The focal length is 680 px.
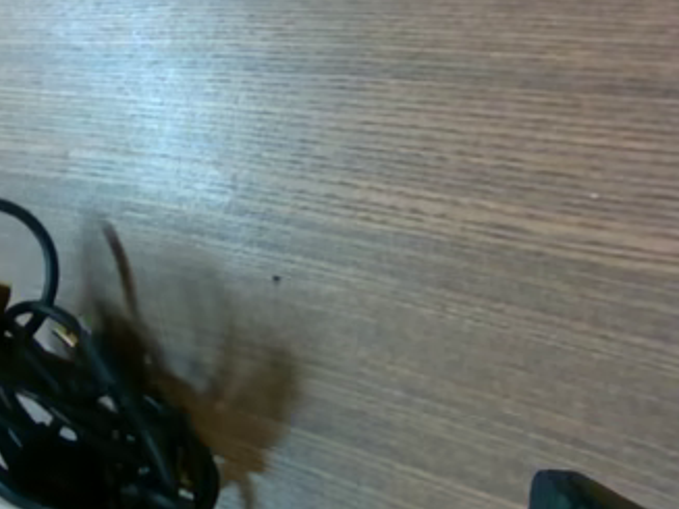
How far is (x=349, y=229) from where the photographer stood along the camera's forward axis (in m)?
0.25

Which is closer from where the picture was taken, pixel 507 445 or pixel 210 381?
pixel 507 445

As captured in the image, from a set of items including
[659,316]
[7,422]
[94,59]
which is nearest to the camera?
[659,316]

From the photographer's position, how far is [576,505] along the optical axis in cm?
9.4

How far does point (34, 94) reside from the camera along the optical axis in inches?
11.72

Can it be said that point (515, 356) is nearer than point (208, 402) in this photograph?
Yes

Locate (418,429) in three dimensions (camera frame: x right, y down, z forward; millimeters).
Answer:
(26, 62, 246)

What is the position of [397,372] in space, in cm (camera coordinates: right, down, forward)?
(1.9, 4.2, 24.8)

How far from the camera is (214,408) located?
0.27 m

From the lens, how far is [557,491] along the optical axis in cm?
9.8

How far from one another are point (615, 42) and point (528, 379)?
109 mm

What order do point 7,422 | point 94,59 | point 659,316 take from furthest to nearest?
point 94,59 → point 7,422 → point 659,316

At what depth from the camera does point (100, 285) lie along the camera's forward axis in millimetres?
288

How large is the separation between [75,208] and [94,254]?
23 millimetres

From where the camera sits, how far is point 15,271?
30.4cm

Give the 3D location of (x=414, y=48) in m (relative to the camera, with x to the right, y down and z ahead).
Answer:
(0.025, -0.072, 0.244)

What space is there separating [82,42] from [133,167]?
0.212ft

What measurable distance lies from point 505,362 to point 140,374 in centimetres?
14.8

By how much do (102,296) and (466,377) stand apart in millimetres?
156

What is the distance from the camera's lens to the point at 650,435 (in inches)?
8.84

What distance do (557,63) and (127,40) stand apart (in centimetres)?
17.0

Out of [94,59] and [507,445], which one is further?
[94,59]

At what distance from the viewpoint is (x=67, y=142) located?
29.2cm
